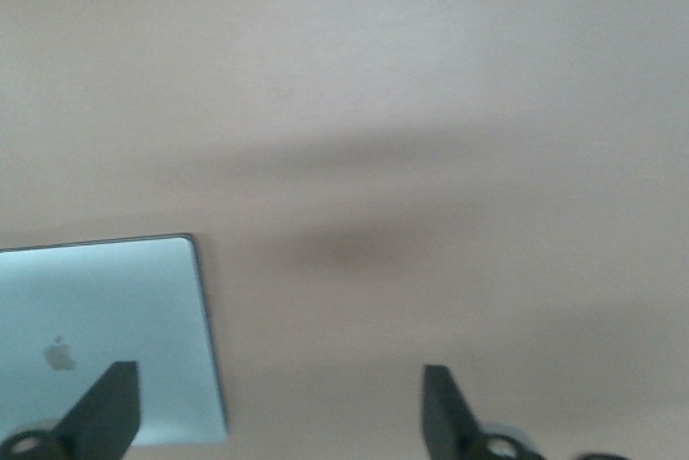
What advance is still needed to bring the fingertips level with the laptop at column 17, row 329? 30.6 centimetres
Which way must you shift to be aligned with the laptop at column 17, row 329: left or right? left
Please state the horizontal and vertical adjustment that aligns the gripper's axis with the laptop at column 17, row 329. 27.9 centimetres left / 10.5 centimetres down
